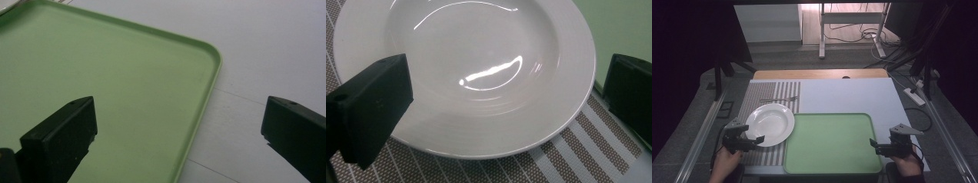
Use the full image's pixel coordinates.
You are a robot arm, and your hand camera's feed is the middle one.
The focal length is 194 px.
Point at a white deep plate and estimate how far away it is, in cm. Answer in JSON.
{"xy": [461, 55], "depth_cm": 18.0}
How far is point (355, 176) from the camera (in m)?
0.131
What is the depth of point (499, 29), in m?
0.201
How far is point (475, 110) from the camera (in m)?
0.150
